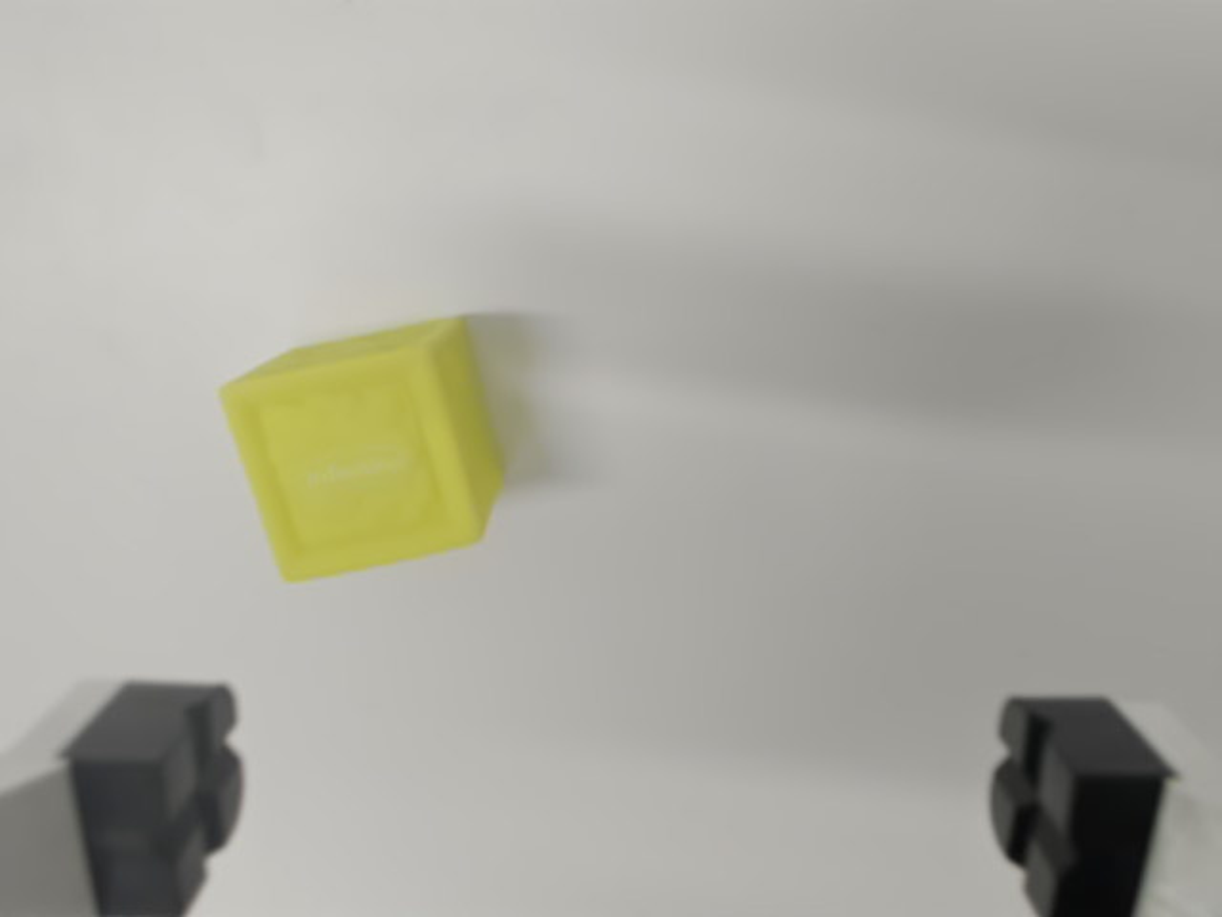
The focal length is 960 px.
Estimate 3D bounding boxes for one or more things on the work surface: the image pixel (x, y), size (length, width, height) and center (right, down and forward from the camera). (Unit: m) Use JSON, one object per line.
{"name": "yellow cube", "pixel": [365, 451], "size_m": [0.057, 0.056, 0.050], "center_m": [-0.064, -0.007, 0.271]}

